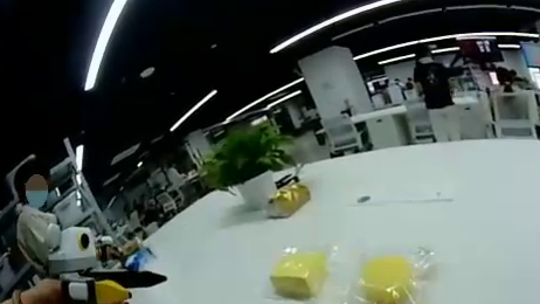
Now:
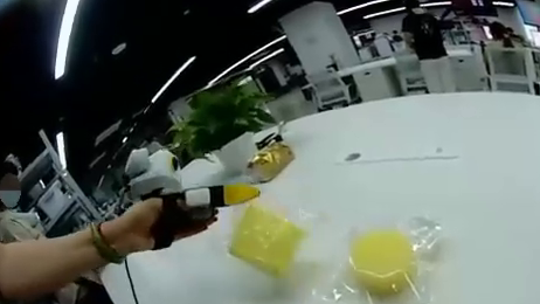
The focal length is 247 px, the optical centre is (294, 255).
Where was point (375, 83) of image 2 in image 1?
[386, 130]
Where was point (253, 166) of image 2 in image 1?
[273, 202]
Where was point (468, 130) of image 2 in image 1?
[465, 175]
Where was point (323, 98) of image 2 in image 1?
[336, 144]
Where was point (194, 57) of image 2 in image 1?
[215, 92]
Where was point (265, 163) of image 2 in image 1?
[285, 200]
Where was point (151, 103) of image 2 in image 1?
[169, 131]
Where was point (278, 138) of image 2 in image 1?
[296, 179]
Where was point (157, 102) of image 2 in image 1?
[175, 131]
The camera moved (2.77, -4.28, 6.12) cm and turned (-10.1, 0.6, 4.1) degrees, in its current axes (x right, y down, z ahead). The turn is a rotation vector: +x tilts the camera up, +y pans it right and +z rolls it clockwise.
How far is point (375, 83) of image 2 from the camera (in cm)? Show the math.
In image 1: (386, 130)
Lens distortion: too large to triangulate
Depth ≈ 238.2 cm
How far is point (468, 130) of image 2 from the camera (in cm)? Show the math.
In image 1: (465, 175)
Lens distortion: too large to triangulate
Depth ≈ 43.7 cm
